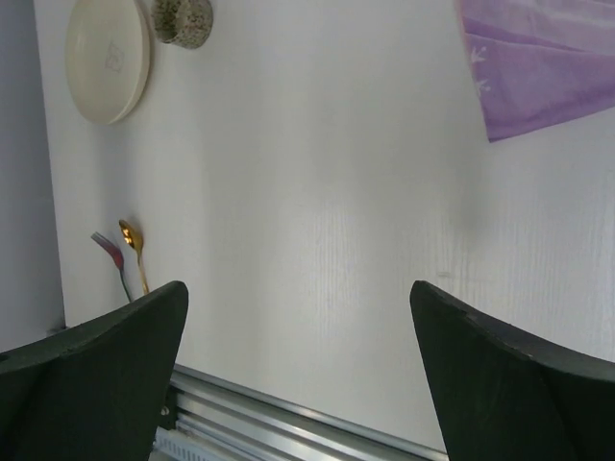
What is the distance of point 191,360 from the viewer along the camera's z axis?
0.536m

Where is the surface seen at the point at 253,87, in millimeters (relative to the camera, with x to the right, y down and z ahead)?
(-62, -166, 427)

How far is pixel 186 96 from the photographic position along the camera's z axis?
0.487 meters

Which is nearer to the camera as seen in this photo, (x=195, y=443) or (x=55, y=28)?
(x=195, y=443)

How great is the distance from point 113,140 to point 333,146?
0.392m

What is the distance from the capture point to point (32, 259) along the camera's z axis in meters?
0.742

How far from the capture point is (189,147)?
49.4 cm

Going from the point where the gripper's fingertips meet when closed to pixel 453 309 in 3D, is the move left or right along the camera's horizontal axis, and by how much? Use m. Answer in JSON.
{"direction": "right", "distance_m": 0.046}

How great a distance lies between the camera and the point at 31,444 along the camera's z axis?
0.065 metres

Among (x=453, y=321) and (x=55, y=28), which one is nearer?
(x=453, y=321)

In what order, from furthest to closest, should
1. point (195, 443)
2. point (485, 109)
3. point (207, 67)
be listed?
point (195, 443), point (207, 67), point (485, 109)

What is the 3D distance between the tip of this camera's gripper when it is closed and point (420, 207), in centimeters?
22.1

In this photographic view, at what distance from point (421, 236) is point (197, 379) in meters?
0.388

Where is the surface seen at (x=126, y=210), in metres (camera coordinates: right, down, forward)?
(-0.282, -0.036, 0.585)

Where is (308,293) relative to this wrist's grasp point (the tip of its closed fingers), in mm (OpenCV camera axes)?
(5, 45, 264)

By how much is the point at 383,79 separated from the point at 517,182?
14.9cm

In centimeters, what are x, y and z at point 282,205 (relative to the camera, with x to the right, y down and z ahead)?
(-2.8, -3.2, 41.9)

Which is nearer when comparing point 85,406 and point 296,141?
point 85,406

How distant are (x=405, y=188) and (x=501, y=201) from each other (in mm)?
80

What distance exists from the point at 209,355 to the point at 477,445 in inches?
18.52

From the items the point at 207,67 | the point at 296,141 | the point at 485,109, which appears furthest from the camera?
the point at 207,67

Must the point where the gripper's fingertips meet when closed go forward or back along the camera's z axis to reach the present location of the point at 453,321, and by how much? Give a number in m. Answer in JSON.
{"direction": "back", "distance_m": 0.042}

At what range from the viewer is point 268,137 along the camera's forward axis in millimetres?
422

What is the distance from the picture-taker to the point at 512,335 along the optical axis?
0.296ft

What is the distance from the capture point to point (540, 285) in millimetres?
294

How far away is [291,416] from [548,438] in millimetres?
432

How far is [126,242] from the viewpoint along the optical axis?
0.590 meters
